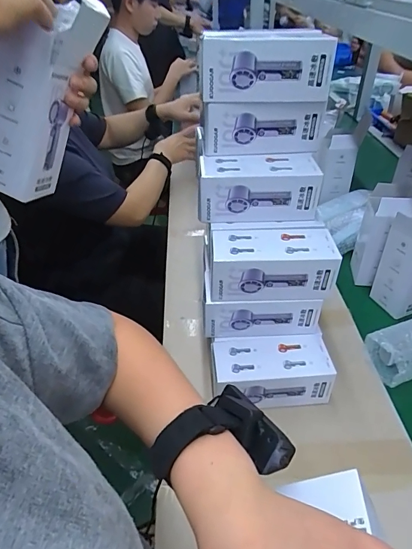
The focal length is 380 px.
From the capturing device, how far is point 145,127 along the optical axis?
3.814ft

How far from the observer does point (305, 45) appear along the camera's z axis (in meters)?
0.460

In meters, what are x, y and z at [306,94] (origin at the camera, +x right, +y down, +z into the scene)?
(0.132, -0.235, 0.498)

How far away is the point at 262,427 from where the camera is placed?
10.79 inches

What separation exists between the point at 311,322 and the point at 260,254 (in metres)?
0.144

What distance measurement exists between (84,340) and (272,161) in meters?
0.374

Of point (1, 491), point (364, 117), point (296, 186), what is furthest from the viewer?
point (364, 117)

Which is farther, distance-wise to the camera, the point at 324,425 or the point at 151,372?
the point at 324,425

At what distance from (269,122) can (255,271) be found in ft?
0.671

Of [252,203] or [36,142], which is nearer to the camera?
[36,142]

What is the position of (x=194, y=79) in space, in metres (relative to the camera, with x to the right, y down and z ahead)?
(-0.047, -0.838, 1.633)

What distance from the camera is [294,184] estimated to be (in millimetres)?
512

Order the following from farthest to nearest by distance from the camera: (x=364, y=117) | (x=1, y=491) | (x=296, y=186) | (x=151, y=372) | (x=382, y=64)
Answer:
(x=382, y=64), (x=364, y=117), (x=296, y=186), (x=151, y=372), (x=1, y=491)

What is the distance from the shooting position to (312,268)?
484mm

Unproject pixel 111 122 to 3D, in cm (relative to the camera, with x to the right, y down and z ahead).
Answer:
(-29.4, -47.5, 118.8)

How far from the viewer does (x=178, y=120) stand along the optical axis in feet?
3.602

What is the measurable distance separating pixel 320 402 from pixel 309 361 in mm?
71

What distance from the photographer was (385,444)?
1.685 ft

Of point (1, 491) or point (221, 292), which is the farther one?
point (221, 292)

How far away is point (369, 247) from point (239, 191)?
415 millimetres

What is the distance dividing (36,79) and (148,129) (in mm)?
754

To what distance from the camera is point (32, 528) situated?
0.518 feet

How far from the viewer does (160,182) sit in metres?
1.049
